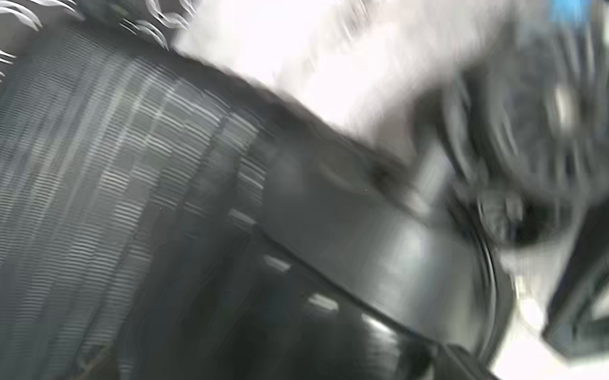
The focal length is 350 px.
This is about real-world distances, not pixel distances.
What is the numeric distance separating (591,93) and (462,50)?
0.226m

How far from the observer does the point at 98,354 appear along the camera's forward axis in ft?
0.289

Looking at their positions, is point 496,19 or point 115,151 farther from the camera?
point 496,19

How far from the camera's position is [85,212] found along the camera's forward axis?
0.198 meters

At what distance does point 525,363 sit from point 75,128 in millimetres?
328

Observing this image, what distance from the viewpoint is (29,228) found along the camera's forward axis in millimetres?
210

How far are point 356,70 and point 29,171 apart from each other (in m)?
0.300

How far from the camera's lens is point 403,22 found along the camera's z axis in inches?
14.06

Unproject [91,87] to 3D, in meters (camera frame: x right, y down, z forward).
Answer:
(-0.139, -0.063, 0.217)

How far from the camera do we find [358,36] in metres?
0.380

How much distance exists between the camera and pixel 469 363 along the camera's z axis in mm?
88

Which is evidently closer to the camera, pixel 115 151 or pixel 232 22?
pixel 115 151

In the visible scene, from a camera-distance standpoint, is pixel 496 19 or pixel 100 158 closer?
pixel 100 158

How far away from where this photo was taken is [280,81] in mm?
422

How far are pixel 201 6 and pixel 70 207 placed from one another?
0.449 m

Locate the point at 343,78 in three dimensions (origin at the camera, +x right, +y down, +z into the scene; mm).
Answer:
(40, -113, 377)

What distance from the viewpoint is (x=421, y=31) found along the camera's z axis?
345mm

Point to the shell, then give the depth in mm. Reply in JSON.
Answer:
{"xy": [107, 197], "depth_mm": 195}
